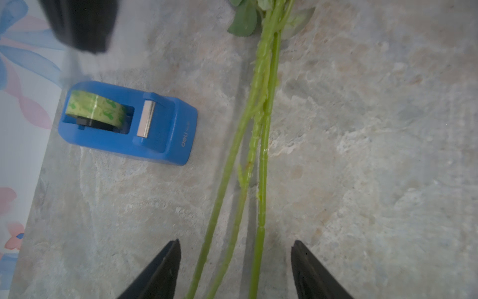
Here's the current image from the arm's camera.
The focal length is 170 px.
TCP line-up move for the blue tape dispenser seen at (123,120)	9 centimeters to the left / 5 centimeters up
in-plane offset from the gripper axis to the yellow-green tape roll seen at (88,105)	11 centimeters to the left / 6 centimeters up
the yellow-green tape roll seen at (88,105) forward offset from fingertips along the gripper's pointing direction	6 centimeters
